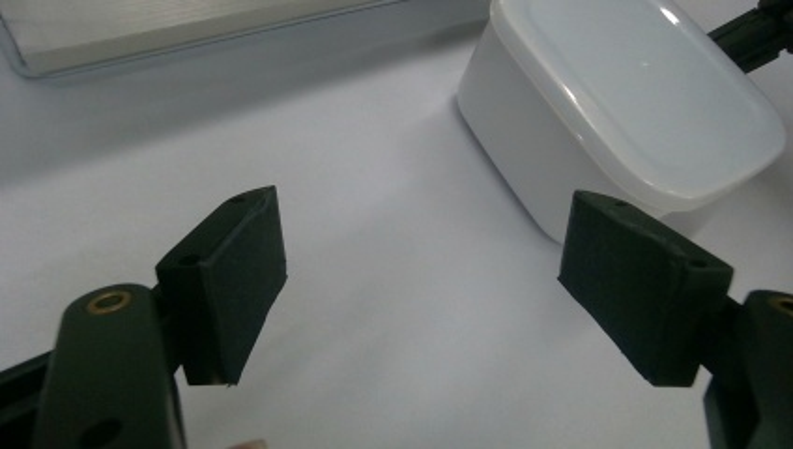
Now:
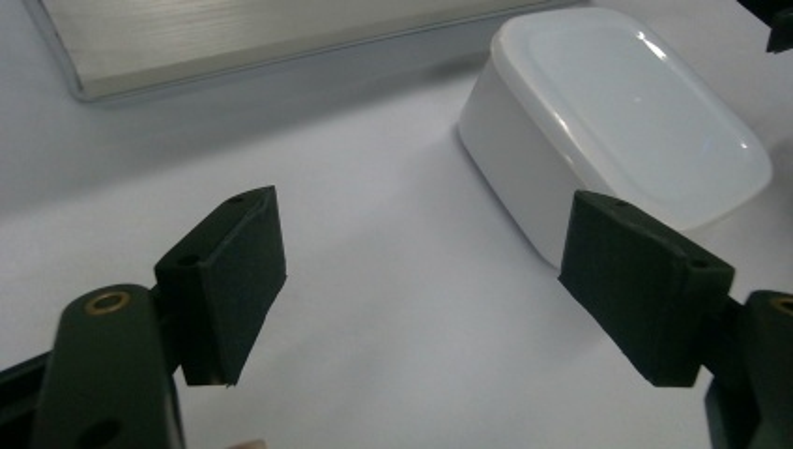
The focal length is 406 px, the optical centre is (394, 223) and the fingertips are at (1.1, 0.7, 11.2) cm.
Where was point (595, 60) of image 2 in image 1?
[602, 23]
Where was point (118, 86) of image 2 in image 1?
[68, 61]
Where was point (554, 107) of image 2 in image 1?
[559, 75]
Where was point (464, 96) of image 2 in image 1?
[462, 65]
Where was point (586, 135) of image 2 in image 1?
[595, 107]
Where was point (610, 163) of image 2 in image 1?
[621, 136]
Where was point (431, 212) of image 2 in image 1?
[429, 191]
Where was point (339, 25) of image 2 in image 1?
out of view
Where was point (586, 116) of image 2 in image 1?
[593, 84]
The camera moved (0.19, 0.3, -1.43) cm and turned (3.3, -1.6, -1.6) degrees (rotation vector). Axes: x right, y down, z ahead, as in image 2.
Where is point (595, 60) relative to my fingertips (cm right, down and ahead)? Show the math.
Match in image 1: (602, 23)
Lens distortion: small
Without the rotation = (602, 23) rotated by (-3.3, 1.6, 1.6) degrees = (616, 54)
Parallax in x = 616 - 595 = 21 px
Pixels from centre = 616 - 394 = 222 px
Depth = (focal length · move right - pixels from centre · move ahead) / parallax = (406 · 0.19 - 222 · (-1.43)) / 21 = (77.14 - (-317.46)) / 21 = 394.6 / 21 = 18.8 cm
Right of the camera = (x - centre x) · depth / focal length = (595 - 394) · 18.8 / 406 = 9.3 cm
Down from the camera = (y - centre y) · depth / focal length = (60 - 223) · 18.8 / 406 = -7.5 cm
From the fingertips = (right, down, depth) - fingertips = (9.3, -7.5, 18.8) - (1.1, 0.7, 11.2) = (8.2, -8.2, 7.6) cm
Between the fingers? no
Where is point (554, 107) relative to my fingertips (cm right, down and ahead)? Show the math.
Match in image 1: (559, 75)
Lens distortion: small
Without the rotation = (559, 75) rotated by (-3.3, 1.6, 1.6) degrees = (573, 104)
Parallax in x = 573 - 554 = 19 px
Pixels from centre = 573 - 394 = 179 px
Depth = (focal length · move right - pixels from centre · move ahead) / parallax = (406 · 0.19 - 179 · (-1.43)) / 19 = (77.14 - (-255.97)) / 19 = 333.11 / 19 = 17.5 cm
Right of the camera = (x - centre x) · depth / focal length = (554 - 394) · 17.5 / 406 = 6.9 cm
Down from the camera = (y - centre y) · depth / focal length = (107 - 223) · 17.5 / 406 = -5.0 cm
From the fingertips = (right, down, depth) - fingertips = (6.9, -5.0, 17.5) - (1.1, 0.7, 11.2) = (5.8, -5.7, 6.3) cm
Between the fingers? no
